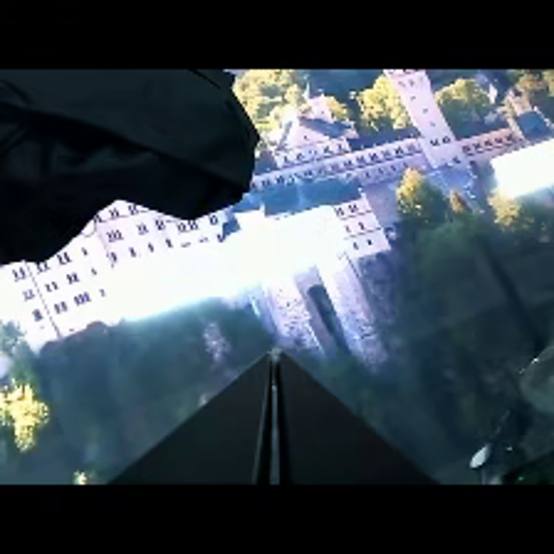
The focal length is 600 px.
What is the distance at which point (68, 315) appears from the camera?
522 millimetres

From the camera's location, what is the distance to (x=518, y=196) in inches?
25.90

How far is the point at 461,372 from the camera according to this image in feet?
1.869

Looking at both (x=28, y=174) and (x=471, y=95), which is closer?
(x=28, y=174)

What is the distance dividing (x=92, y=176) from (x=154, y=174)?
5.4 cm

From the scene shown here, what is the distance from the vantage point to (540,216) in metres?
0.652

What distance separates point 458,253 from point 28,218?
0.419 metres

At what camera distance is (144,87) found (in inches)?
20.14

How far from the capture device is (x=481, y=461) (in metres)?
0.542

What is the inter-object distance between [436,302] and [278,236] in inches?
6.73

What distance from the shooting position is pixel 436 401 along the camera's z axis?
555 mm

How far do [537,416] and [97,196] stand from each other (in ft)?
1.502

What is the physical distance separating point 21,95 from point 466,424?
477mm

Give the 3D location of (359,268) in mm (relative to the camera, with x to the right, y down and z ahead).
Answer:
(100, -18, 589)

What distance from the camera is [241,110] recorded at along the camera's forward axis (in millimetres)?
560

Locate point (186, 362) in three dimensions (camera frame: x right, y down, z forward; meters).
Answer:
(-0.064, 0.067, 0.526)

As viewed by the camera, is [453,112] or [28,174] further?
[453,112]

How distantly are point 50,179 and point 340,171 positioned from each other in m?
0.294

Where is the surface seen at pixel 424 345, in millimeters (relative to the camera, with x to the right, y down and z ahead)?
(160, 57, 573)

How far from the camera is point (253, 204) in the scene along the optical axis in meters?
0.592
